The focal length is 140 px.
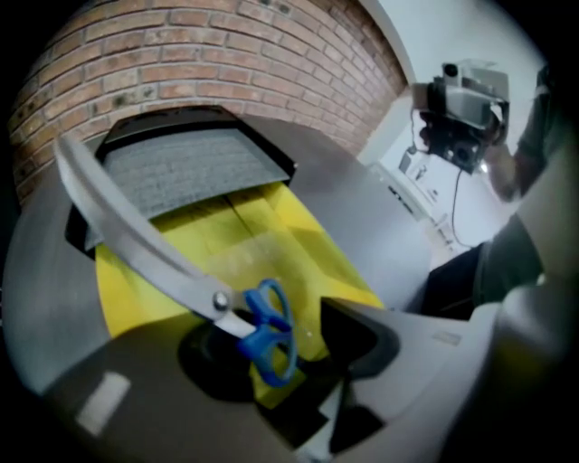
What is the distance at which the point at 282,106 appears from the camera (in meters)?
0.45

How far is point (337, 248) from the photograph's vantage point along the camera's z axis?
5.11 inches

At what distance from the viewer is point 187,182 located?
0.300 ft

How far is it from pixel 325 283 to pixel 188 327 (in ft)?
0.45

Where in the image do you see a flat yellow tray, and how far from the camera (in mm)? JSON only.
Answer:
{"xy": [270, 236], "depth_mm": 154}

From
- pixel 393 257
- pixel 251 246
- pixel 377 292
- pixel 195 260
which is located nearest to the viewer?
pixel 195 260

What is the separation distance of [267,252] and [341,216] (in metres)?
0.16

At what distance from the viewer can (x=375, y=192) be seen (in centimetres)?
40.0

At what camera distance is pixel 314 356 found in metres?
0.10

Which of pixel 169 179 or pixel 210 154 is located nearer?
pixel 169 179

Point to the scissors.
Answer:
(263,327)

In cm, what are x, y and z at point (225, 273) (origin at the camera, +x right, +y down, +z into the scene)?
(-5.9, 3.8, 11.3)

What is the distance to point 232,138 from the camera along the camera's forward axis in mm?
153

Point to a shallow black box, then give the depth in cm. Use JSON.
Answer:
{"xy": [194, 158], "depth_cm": 10.9}

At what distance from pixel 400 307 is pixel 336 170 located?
0.36m

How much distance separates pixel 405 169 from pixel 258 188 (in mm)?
1776

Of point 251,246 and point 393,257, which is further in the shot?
point 393,257

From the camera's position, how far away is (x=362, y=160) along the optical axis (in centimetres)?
101.0

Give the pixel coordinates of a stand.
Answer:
(461, 100)

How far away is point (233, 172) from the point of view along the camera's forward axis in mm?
115

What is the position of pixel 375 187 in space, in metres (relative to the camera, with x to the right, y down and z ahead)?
(0.301, -0.157, 0.426)
